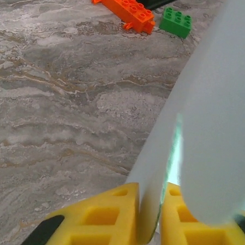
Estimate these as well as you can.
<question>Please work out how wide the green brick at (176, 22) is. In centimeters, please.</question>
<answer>4.7 centimeters.</answer>
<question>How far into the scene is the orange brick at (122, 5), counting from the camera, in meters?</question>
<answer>0.307 meters.</answer>
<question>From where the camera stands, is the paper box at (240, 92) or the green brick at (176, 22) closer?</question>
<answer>The paper box.</answer>
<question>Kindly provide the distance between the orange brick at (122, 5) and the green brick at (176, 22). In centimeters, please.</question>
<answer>8.4 centimeters.</answer>
